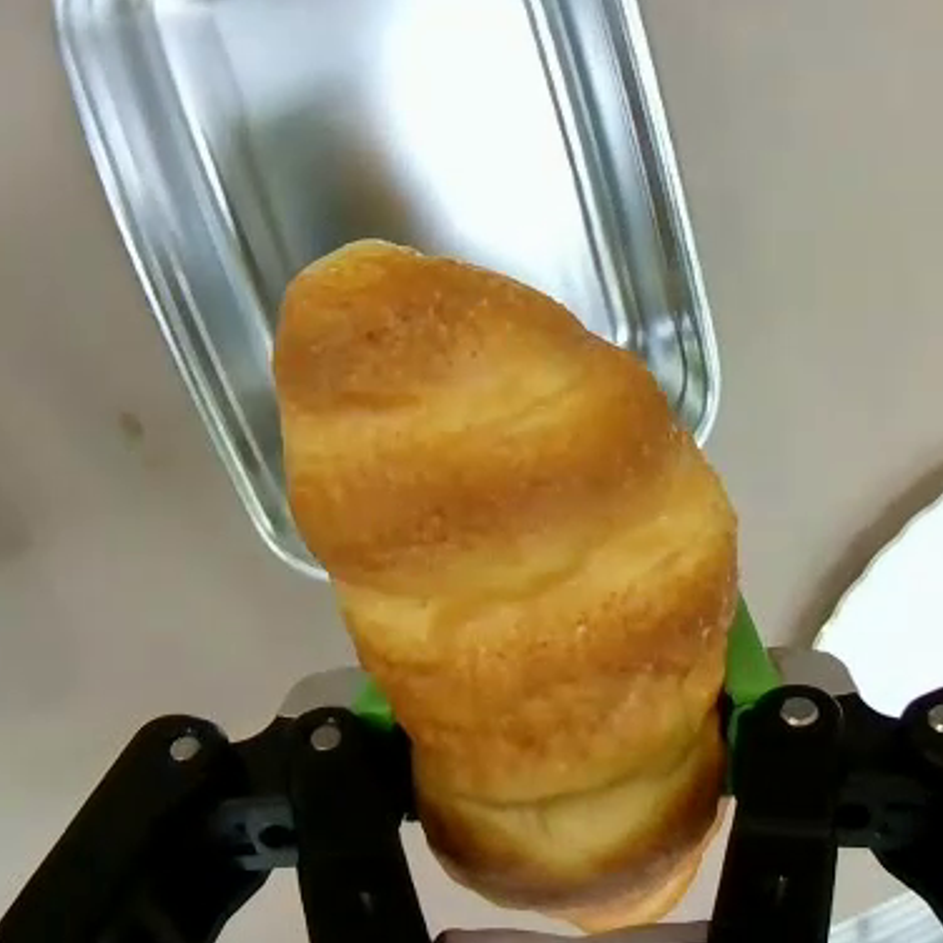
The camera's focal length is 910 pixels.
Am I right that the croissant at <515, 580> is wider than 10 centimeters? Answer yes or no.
No.
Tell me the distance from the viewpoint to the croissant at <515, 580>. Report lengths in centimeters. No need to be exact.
About 10 centimeters.
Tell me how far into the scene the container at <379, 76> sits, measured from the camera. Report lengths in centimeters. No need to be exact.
About 24 centimeters from the camera.
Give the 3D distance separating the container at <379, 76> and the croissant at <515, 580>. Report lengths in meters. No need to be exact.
Best guess: 0.18 meters.
